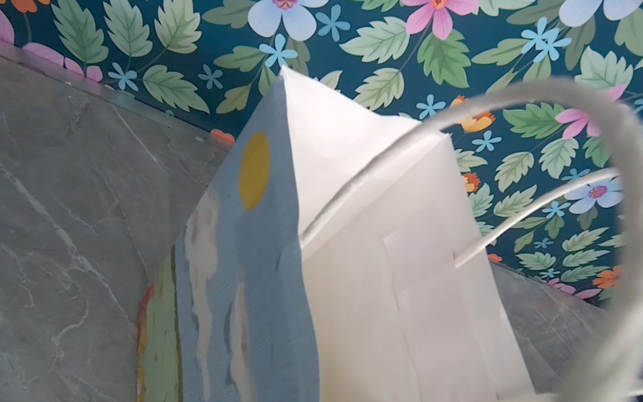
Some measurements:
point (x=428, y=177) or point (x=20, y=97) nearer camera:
point (x=428, y=177)
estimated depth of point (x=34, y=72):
42.1 centimetres
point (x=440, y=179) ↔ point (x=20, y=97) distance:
42.1 centimetres
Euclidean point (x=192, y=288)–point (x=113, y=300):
18.9 centimetres
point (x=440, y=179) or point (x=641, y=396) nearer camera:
point (x=440, y=179)
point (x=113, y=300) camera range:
33.8 centimetres
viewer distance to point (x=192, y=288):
19.7 centimetres
